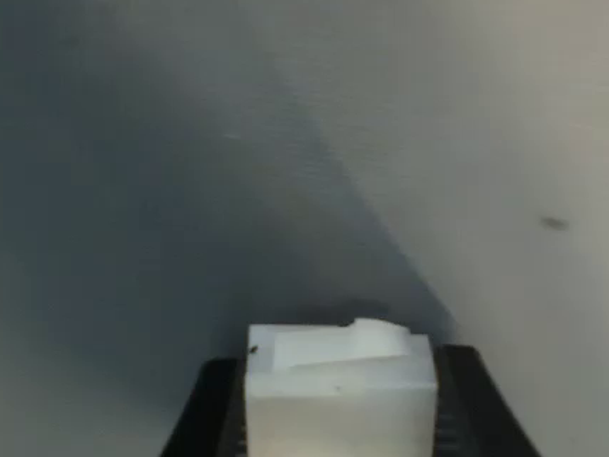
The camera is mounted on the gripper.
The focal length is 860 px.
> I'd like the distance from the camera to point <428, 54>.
Around 100 mm.
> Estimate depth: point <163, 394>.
Around 126 mm.
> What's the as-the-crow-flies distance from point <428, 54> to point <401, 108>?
Around 7 mm.
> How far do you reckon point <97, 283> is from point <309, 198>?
Around 31 mm.
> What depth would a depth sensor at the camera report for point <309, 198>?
Around 110 mm.
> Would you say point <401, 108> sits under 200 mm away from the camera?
Yes.
